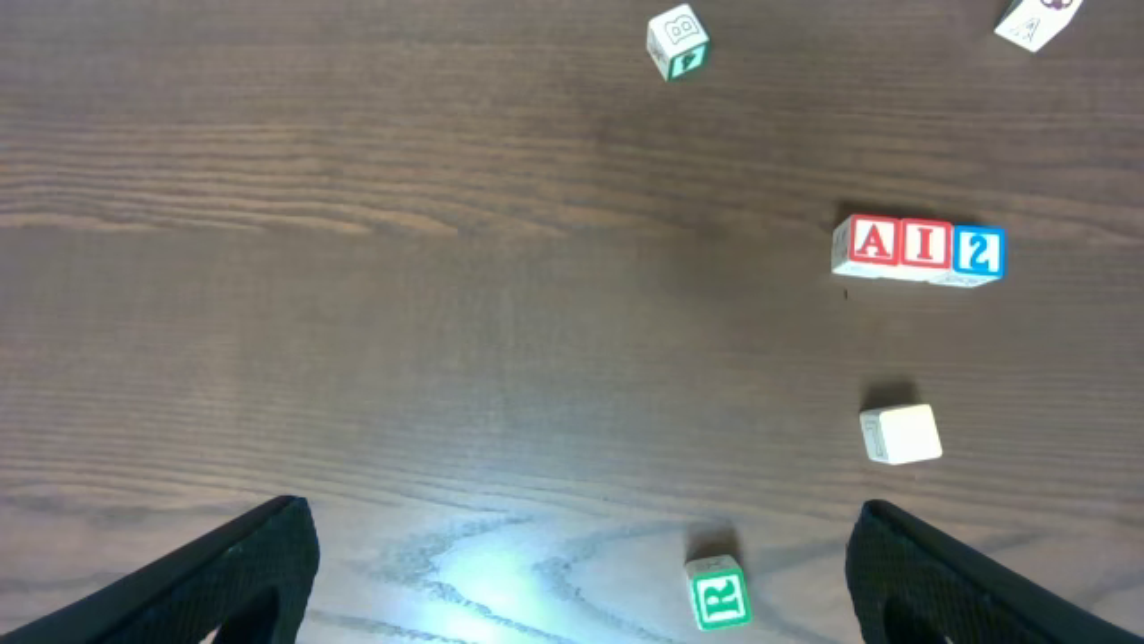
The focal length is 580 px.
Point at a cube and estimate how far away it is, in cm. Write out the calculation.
Position in the image: (721, 600)
Opposite edges: (692, 597), (746, 587)
Apparent size = sqrt((746 - 692)**2 + (597 - 587)**2) = 55 px
Physical size ~ 3.0 cm
Distance from the camera = focal length * physical size / apparent size = 580 * 3.0 / 55 = 31.6 cm
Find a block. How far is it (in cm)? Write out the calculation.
Position in the image: (900, 428)
Opposite edges: (896, 406), (905, 462)
Apparent size = sqrt((905 - 896)**2 + (462 - 406)**2) = 57 px
Physical size ~ 3.2 cm
Distance from the camera = focal length * physical size / apparent size = 580 * 3.2 / 57 = 32.6 cm
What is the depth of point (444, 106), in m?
0.41
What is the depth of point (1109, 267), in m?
0.36
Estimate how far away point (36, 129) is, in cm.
42.6
